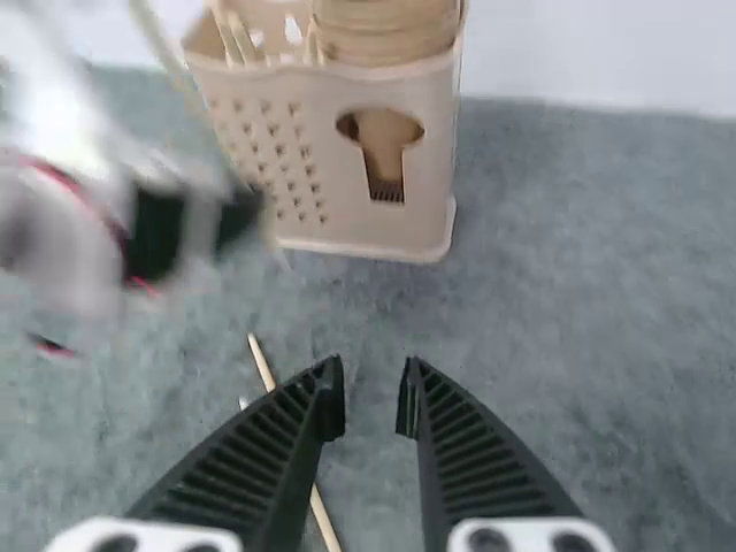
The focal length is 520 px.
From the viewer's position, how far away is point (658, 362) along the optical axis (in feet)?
1.035

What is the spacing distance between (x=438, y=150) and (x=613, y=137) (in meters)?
0.212

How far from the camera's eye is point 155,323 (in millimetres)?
355

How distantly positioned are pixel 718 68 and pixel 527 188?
0.564 feet

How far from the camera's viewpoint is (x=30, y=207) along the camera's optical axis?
0.120 meters

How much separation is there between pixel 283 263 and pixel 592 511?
24.8 cm

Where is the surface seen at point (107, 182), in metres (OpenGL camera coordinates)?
(-0.068, 0.023, -0.129)

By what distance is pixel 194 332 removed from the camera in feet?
1.143

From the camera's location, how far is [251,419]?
0.333 feet

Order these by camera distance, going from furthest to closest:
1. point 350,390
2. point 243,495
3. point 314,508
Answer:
point 350,390 → point 314,508 → point 243,495

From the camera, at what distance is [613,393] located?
1.006 ft

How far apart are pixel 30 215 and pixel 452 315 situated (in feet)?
0.857

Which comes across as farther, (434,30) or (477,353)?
(477,353)

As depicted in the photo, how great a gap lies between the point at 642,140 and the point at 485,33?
15.3cm

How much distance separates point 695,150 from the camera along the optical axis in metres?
0.409

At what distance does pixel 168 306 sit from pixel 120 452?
0.327 ft

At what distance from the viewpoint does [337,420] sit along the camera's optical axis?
122 mm

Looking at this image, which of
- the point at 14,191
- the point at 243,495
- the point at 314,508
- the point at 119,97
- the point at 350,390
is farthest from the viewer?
the point at 119,97

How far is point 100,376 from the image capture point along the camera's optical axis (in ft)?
1.098

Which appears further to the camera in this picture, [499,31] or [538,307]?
[499,31]

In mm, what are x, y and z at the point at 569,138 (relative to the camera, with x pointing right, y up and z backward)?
(156, 113, -428)

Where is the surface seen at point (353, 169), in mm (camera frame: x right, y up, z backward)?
(-16, 63, -307)
